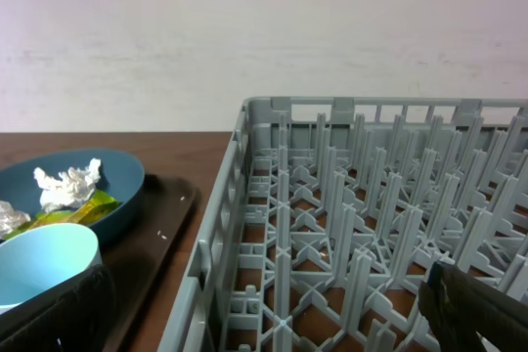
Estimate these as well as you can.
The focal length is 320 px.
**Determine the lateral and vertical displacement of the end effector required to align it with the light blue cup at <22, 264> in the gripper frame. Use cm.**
Left: 18.2 cm, then down: 8.8 cm.

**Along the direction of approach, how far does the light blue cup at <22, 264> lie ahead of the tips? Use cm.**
11.3 cm.

